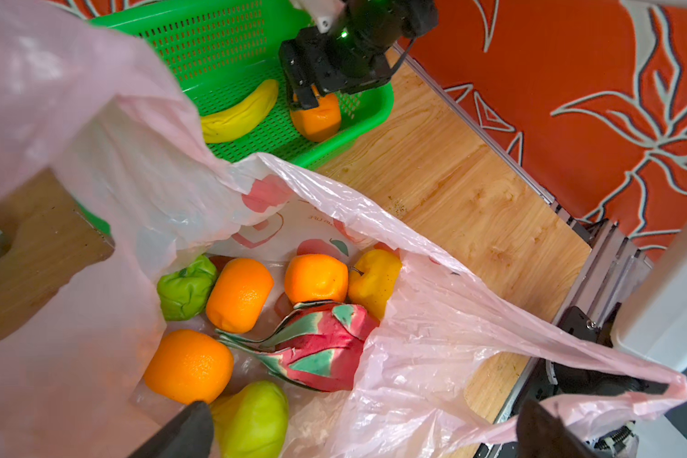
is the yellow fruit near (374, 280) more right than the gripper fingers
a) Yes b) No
a

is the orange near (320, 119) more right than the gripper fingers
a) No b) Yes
a

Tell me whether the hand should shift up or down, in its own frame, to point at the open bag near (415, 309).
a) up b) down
b

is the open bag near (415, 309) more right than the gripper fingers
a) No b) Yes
b

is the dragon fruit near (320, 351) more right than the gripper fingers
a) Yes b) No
b

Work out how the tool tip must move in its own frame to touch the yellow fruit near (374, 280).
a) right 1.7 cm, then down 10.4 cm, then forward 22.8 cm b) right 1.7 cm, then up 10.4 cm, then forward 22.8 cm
a

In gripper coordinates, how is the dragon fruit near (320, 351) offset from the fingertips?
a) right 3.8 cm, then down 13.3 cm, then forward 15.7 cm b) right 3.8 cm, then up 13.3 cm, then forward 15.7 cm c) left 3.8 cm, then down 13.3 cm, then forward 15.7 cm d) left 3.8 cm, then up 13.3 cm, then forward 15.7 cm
c

